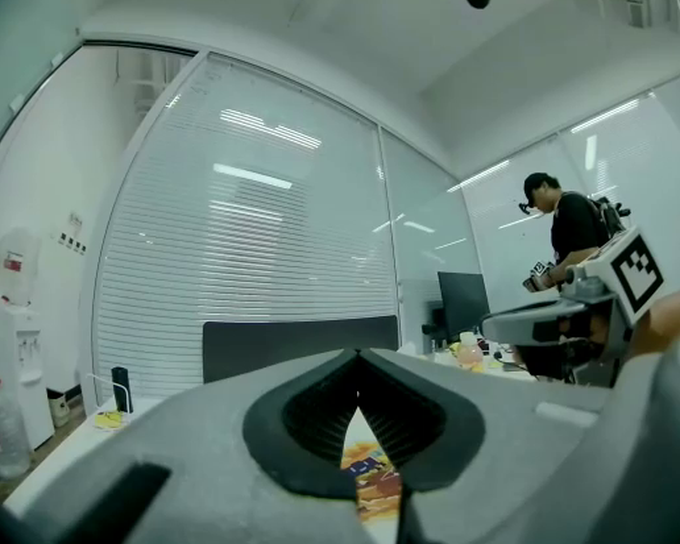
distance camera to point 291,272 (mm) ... 759
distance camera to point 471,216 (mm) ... 1807
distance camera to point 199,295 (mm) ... 576
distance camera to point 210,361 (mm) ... 536
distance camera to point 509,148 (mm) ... 1372
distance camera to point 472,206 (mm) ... 1790
